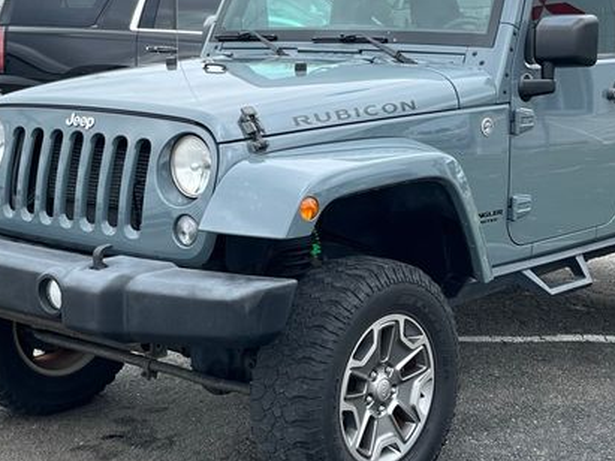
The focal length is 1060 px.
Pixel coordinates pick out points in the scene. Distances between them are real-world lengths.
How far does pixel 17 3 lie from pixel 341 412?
7.92 meters

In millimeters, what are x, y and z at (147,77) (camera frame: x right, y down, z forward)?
(-603, -579, 4038)

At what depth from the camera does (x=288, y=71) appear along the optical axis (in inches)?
161

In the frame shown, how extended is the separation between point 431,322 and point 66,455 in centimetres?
155

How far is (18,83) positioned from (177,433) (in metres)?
6.67

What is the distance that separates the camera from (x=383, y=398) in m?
3.60

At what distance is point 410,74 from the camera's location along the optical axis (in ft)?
13.1

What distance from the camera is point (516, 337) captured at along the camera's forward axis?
569 cm

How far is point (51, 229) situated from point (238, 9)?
1796 mm

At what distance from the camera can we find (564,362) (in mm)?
5267

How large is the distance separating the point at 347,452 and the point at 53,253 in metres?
1.15

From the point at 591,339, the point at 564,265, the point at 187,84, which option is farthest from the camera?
the point at 591,339

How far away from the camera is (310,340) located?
328 cm

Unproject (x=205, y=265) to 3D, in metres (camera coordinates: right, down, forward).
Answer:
(-0.32, 0.11, 3.38)

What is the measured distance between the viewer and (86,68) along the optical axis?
396 inches

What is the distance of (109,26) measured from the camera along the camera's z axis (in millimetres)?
10097

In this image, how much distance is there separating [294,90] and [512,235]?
1146mm

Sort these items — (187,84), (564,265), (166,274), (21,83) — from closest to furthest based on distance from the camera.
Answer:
(166,274)
(187,84)
(564,265)
(21,83)

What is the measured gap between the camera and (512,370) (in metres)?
5.13

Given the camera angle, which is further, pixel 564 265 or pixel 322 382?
pixel 564 265

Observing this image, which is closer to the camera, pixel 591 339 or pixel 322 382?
pixel 322 382

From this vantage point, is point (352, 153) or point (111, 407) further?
point (111, 407)

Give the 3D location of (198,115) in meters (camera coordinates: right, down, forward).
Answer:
(-0.34, -0.36, 3.32)
